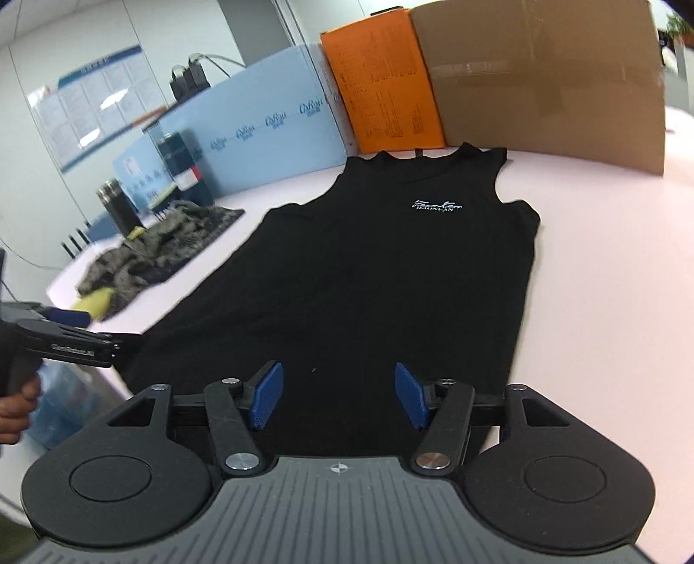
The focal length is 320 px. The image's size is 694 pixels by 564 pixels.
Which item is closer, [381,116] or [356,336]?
[356,336]

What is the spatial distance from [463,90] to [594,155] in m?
0.253

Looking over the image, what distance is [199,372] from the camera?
0.292m

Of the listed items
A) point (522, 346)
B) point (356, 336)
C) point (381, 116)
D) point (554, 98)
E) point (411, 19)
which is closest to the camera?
point (522, 346)

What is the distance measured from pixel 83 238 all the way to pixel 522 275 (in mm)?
2712

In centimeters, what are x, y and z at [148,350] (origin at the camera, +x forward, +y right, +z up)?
(34.6, -23.1, -7.2)

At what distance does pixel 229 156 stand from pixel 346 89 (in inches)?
12.98

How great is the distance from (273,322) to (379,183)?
309mm

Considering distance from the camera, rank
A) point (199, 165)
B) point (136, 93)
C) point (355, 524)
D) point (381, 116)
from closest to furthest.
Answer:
point (355, 524), point (381, 116), point (199, 165), point (136, 93)

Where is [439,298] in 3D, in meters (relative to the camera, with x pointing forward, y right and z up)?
(0.270, 0.087, -0.006)

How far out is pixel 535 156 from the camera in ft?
1.432

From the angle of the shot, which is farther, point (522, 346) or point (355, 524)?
point (522, 346)

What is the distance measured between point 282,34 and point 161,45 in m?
1.895

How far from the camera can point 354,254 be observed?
0.369 metres

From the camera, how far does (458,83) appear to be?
1.490 feet

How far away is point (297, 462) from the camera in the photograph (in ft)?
0.188

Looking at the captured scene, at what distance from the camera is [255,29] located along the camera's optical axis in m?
2.946

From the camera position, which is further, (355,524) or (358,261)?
(358,261)

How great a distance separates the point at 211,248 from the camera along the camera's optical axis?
0.554 meters

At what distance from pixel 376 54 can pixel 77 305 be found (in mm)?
814

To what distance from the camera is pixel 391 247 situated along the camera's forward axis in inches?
14.04

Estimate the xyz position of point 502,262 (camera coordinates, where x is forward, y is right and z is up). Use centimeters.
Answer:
(27.4, 15.3, 2.8)

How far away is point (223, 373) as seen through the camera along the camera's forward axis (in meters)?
0.281
